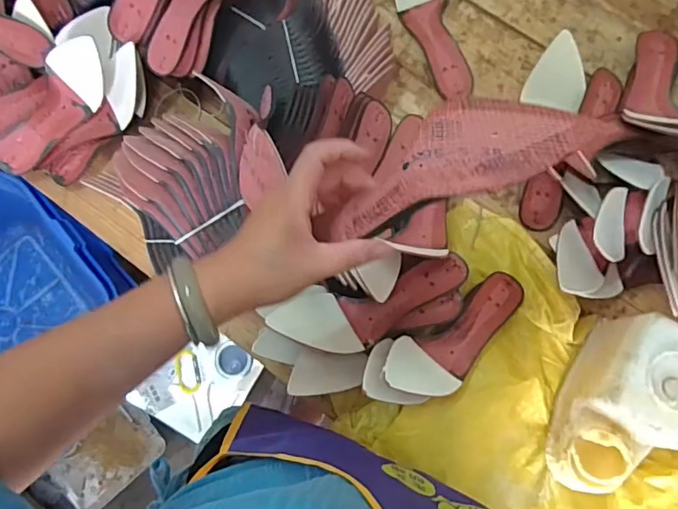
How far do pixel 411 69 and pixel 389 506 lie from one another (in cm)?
60.0

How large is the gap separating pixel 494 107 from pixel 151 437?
97.9 centimetres

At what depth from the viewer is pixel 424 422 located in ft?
2.01

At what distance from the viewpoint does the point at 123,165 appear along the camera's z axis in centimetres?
61.3

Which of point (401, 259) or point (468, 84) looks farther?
point (468, 84)

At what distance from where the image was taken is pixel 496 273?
676 mm

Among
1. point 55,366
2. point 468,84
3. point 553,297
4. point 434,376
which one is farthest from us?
point 468,84

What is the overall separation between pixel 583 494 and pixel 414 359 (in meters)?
0.27

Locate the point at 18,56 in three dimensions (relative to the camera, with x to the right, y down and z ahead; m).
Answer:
(-0.449, -0.276, 0.709)

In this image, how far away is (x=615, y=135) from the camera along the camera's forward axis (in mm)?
671

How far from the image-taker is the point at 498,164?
33.0 cm

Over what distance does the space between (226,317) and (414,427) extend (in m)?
0.34

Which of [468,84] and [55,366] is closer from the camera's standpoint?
[55,366]

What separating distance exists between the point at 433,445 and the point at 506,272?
239mm

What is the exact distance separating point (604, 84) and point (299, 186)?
55.7 centimetres

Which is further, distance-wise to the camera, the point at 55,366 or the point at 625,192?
the point at 625,192

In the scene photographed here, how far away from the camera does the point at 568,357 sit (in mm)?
663

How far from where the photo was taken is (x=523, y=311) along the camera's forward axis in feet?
2.18

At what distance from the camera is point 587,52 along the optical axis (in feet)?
2.50

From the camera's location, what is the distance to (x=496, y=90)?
756 millimetres

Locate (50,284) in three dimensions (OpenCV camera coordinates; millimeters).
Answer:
(-730, 78, 1268)

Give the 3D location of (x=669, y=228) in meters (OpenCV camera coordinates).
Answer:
(0.358, -0.027, 0.581)

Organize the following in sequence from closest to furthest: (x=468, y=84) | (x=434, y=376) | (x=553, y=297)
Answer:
1. (x=434, y=376)
2. (x=553, y=297)
3. (x=468, y=84)
